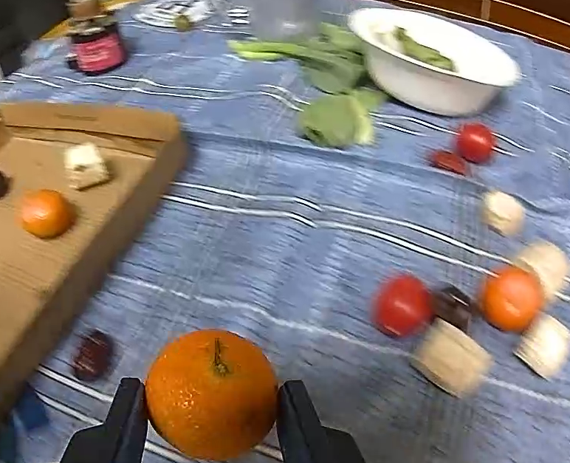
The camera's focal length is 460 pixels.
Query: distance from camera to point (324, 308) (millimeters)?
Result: About 234 millimeters from the camera.
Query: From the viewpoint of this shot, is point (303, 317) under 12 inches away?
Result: Yes
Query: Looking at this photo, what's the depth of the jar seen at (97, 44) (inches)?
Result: The jar seen at (97, 44) sits about 16.7 inches away.
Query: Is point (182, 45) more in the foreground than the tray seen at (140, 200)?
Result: No
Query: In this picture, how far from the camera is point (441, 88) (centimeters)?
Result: Looks like 33.2 centimeters.
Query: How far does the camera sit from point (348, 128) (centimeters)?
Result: 34.3 centimeters or so.
